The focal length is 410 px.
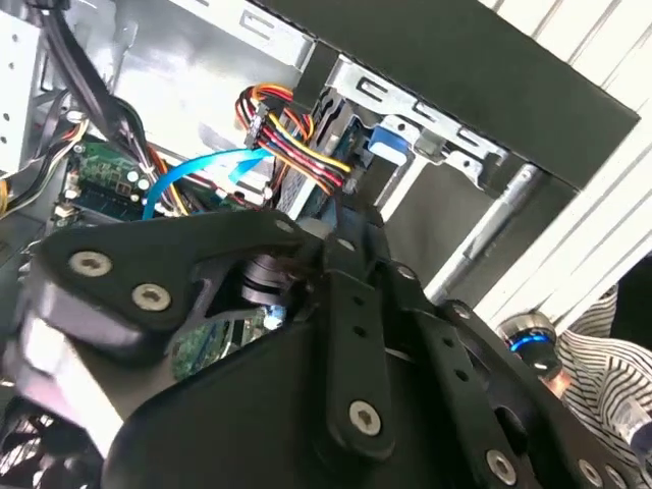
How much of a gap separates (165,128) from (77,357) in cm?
29.2

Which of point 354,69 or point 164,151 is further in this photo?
point 164,151

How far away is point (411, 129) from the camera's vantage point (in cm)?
17.2

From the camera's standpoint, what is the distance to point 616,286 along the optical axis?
67.6 centimetres

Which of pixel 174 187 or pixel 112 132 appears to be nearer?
pixel 112 132

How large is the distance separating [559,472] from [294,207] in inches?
5.90

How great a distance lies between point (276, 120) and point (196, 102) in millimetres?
166

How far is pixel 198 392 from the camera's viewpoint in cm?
6.2

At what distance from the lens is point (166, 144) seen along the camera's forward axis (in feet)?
1.073

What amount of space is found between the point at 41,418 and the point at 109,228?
0.367 metres

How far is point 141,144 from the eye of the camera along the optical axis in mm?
250

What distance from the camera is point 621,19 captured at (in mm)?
302

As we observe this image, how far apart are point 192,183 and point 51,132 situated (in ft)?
0.285

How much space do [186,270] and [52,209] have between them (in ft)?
1.095

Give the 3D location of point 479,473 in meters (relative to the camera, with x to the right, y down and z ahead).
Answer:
(0.025, 0.037, 0.063)

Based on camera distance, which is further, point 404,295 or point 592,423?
point 592,423

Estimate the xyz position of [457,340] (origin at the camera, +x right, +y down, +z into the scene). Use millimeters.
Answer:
(31, 23, 94)

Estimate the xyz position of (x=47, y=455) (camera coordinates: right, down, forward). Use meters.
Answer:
(-0.227, 0.175, 0.328)

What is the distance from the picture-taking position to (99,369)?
6.5cm

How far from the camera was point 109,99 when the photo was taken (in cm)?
19.5

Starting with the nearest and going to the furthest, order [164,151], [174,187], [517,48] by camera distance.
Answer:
1. [517,48]
2. [174,187]
3. [164,151]

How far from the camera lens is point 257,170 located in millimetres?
327

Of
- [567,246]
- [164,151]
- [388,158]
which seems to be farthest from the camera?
[567,246]
